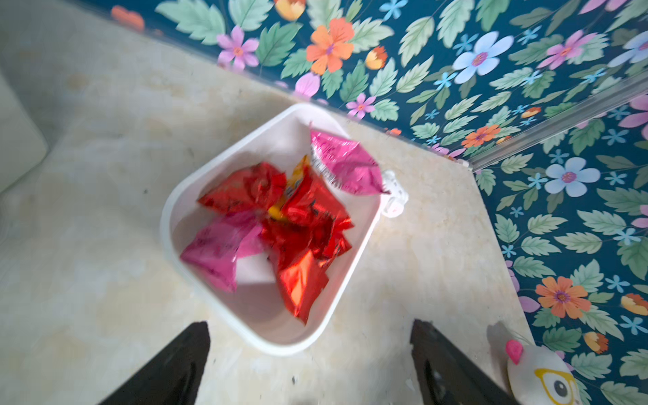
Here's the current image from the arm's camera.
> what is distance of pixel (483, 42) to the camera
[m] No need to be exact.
0.38 metres
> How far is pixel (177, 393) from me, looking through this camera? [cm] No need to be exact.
8 centimetres
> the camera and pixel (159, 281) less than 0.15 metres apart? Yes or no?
No
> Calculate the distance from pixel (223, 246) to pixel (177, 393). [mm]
110 millimetres
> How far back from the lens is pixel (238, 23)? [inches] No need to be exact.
12 inches
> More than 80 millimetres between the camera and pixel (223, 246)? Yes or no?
Yes
